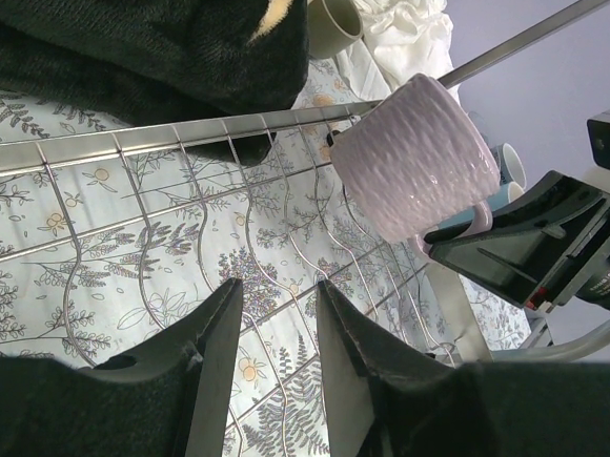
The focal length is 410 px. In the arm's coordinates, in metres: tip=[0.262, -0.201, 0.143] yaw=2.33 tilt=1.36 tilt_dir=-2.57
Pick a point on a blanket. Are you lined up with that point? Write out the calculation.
Blanket: pixel (149, 53)
Spot straight below the gripper: (126, 336)
Offset right in the image: about -0.042 m, ignoring height (the point only appears right of the landing spot because of the viewpoint)
Offset up in the image: about 0.128 m
Image right, in the arm's axes = (cos(yaw), sin(yaw)) = (cos(2.33), sin(2.33)) = (-0.688, 0.725)
Image up, in the arm's axes = (-sin(yaw), cos(yaw)) = (-0.725, -0.688)
Move = offset right * image right + offset up * image up = -0.042 * (-0.688, 0.725) + 0.128 * (-0.725, -0.688) = (-0.064, -0.119) m
Target = tip + move = (0.262, -0.201) + (-0.064, -0.119) = (0.198, -0.320) m
Length of the move = sqrt((-0.064)^2 + (-0.119)^2) = 0.135 m
Lined up (within 0.02 m)? 0.135 >= 0.02, so no
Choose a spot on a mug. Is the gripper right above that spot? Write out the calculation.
Mug: pixel (413, 164)
Spot straight below the gripper: (126, 336)
Offset right in the image: about 0.114 m
Offset up in the image: about 0.104 m
Image right, in the arm's axes = (cos(yaw), sin(yaw)) = (cos(2.33), sin(2.33)) = (-0.688, 0.725)
Image up, in the arm's axes = (-sin(yaw), cos(yaw)) = (-0.725, -0.688)
Move = offset right * image right + offset up * image up = 0.114 * (-0.688, 0.725) + 0.104 * (-0.725, -0.688) = (-0.154, 0.011) m
Target = tip + move = (0.262, -0.201) + (-0.154, 0.011) = (0.108, -0.190) m
Length of the move = sqrt((-0.154)^2 + 0.011^2) = 0.154 m
Lined up (within 0.02 m)? 0.154 >= 0.02, so no
